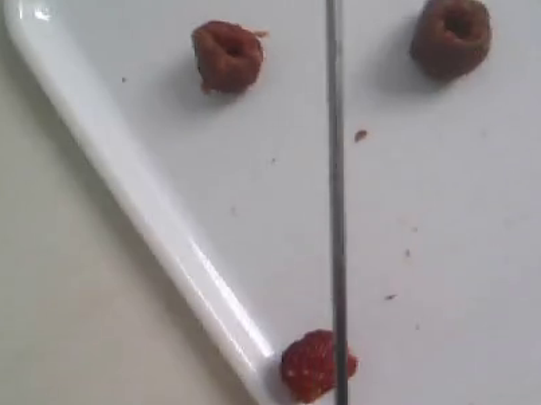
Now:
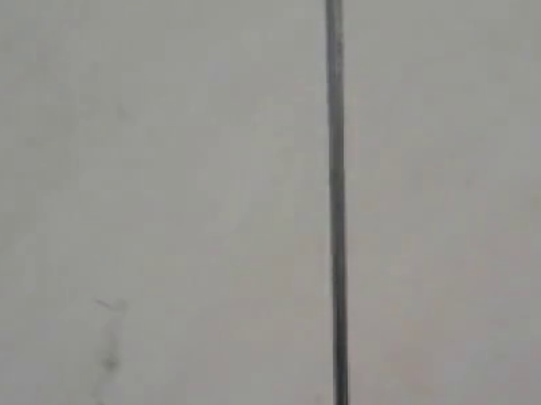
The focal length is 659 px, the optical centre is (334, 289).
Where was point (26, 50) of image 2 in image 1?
out of view
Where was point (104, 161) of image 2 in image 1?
out of view
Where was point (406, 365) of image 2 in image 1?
out of view
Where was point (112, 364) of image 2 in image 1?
out of view
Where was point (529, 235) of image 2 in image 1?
out of view
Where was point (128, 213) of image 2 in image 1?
out of view
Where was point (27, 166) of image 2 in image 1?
out of view
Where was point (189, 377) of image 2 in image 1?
out of view
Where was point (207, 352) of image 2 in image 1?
out of view
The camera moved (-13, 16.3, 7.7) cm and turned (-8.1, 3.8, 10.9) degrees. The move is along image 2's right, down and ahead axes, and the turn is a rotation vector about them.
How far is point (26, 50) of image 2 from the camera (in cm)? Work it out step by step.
Match in image 1: out of view, so can't triangulate
Estimated depth ≈ 22.1 cm
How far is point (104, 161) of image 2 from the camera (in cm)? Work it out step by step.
Match in image 1: out of view, so can't triangulate
Estimated depth ≈ 22.7 cm
